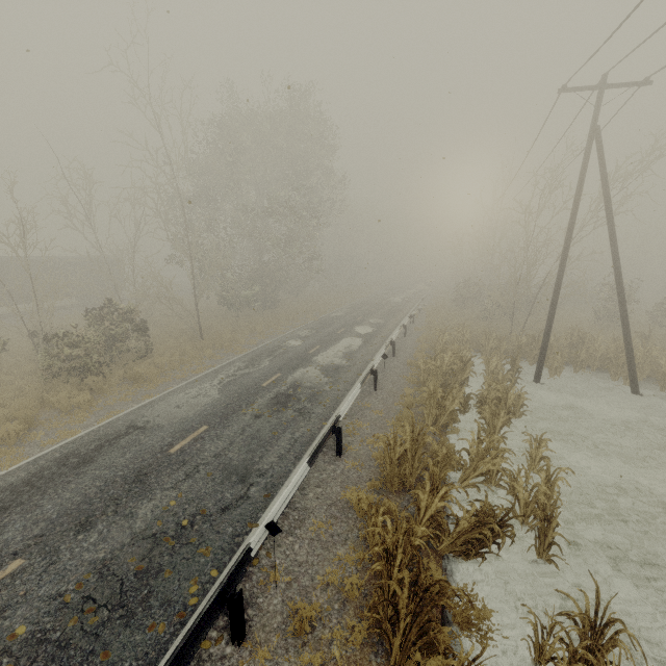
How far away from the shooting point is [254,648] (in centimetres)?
494

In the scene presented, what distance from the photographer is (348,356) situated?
18172 mm

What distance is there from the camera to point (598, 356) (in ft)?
55.6

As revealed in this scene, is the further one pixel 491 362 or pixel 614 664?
pixel 491 362

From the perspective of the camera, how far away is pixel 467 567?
22.1 ft

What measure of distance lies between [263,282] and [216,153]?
1161cm

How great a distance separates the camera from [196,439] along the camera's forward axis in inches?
393

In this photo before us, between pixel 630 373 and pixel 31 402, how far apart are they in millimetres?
24026

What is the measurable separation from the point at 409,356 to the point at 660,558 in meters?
12.7

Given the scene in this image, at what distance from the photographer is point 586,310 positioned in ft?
111

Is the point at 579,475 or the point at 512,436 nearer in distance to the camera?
the point at 579,475

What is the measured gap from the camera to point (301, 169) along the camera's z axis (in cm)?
2672

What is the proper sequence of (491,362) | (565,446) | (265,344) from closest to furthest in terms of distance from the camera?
1. (565,446)
2. (491,362)
3. (265,344)

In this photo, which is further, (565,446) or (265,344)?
(265,344)

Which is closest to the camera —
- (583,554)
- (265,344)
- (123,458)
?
(583,554)

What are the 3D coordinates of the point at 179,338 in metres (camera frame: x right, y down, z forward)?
(-10.55, 0.39, 22.89)

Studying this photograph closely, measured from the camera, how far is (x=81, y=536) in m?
6.57

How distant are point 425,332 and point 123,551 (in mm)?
21552

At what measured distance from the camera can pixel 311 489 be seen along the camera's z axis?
8.25 m

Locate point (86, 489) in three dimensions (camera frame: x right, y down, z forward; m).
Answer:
(-5.82, 3.71, 7.88)

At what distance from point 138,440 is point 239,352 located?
9.65m

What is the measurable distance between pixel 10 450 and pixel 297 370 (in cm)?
999
